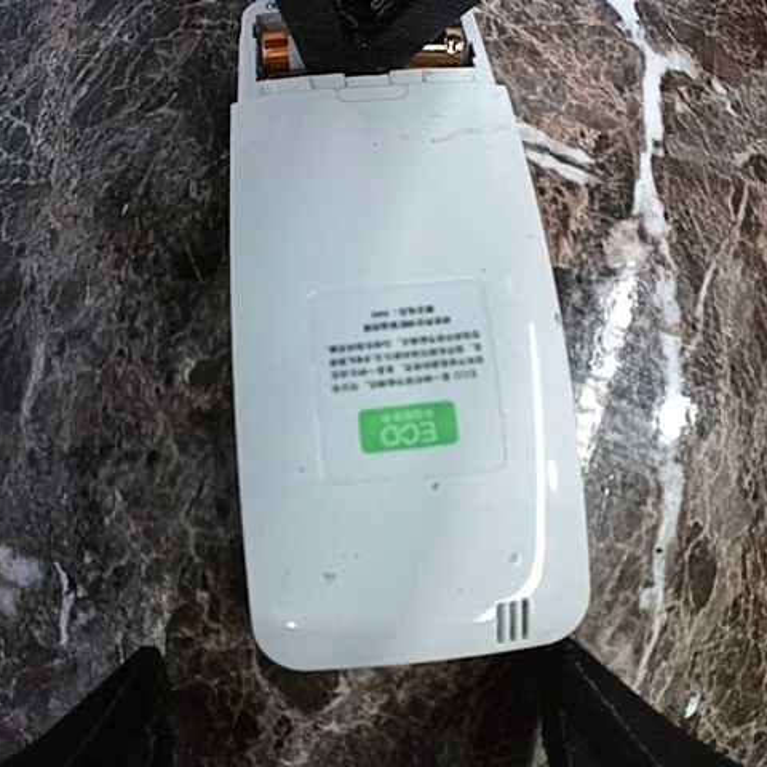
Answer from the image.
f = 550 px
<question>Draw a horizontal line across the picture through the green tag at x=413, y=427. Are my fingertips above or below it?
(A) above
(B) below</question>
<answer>B</answer>
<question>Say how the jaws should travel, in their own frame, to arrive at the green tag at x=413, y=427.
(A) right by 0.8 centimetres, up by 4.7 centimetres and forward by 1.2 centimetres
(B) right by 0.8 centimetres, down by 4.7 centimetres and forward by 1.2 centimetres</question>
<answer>A</answer>
